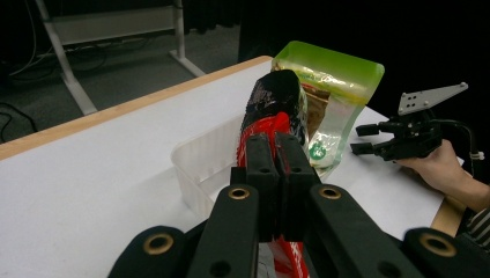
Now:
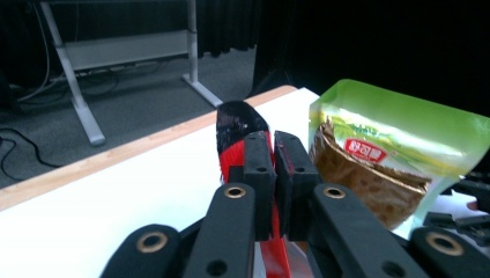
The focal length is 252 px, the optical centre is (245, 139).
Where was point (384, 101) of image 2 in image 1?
[319, 55]
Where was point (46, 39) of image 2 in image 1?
[31, 14]
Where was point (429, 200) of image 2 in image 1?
[350, 125]
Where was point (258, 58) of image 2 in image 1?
[242, 34]
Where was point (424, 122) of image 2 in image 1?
[343, 68]
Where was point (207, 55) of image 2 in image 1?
[193, 31]
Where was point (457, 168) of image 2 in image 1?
[362, 98]
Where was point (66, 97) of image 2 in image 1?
[55, 73]
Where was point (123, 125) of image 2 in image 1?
[114, 99]
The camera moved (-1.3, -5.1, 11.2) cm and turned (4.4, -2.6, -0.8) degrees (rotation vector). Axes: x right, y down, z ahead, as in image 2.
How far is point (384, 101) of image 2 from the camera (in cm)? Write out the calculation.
In image 1: (319, 55)
Lens distortion: small
With the camera's turn undone = (319, 55) rotated by (-4.4, 2.6, 0.8) degrees = (331, 76)
Disparity in x = 331 - 384 = -53 px
Pixels from centre = 331 - 245 = 86 px
Depth = (focal length * move right - pixels from centre * move ahead) / disparity = (252 * (-1.3) - 86 * 11.2) / (-53) = (-327.6 - 963.2) / (-53) = -1290.8 / (-53) = 24.4 cm
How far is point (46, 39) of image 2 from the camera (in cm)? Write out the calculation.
In image 1: (31, 14)
Lens distortion: small
With the camera's turn undone = (31, 14) rotated by (-4.4, 2.6, 0.8) degrees = (58, 38)
Disparity in x = 58 - 46 = 12 px
Pixels from centre = 58 - 245 = -187 px
Depth = (focal length * move right - pixels from centre * move ahead) / disparity = (252 * (-1.3) - (-187) * 11.2) / 12 = (-327.6 - (-2094.4)) / 12 = 1766.8 / 12 = 147.2 cm
